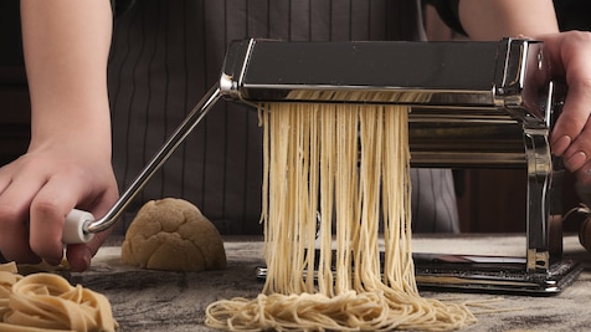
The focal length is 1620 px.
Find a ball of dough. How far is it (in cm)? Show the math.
Location: (173, 239)
Edge pixels: (127, 231), (224, 246)
Apparent size = √((224 − 127)² + (246 − 231)²) = 98 px
True size ≈ 6.8 cm
Depth = focal length × true size ÷ apparent size = 1620 × 6.8 ÷ 98 = 112.4 cm
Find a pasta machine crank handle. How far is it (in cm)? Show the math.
Location: (92, 225)
Edge pixels: (63, 243), (221, 93)
Apparent size = √((221 − 63)² + (243 − 93)²) = 218 px
True size ≈ 13.8 cm
Depth = focal length × true size ÷ apparent size = 1620 × 13.8 ÷ 218 = 102.6 cm
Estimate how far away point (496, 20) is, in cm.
125.9
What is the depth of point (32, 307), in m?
0.909
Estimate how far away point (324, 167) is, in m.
1.049
